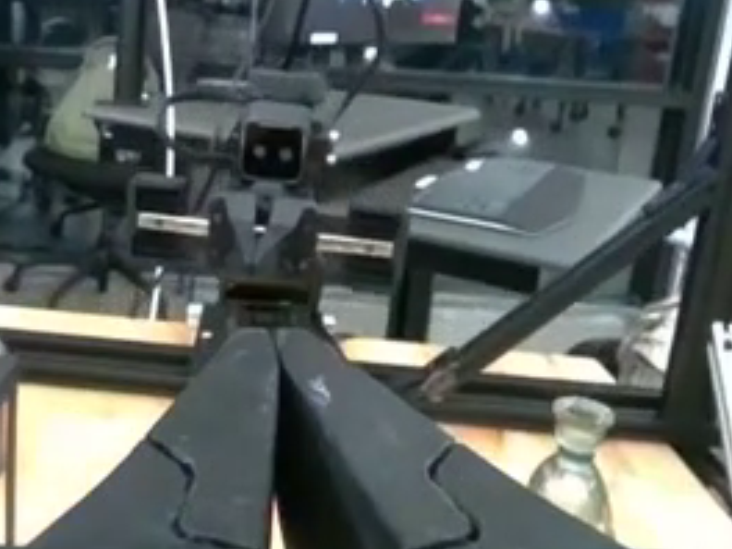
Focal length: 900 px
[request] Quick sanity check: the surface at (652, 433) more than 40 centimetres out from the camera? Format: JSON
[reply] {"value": true}
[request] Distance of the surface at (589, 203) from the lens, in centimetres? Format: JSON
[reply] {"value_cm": 143.3}
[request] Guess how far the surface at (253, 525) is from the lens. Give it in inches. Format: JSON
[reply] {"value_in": 2.5}
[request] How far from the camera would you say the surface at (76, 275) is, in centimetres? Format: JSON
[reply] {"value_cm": 375.2}
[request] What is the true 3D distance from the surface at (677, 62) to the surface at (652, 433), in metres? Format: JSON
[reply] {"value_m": 3.416}
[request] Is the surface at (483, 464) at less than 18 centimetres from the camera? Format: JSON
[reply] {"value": true}
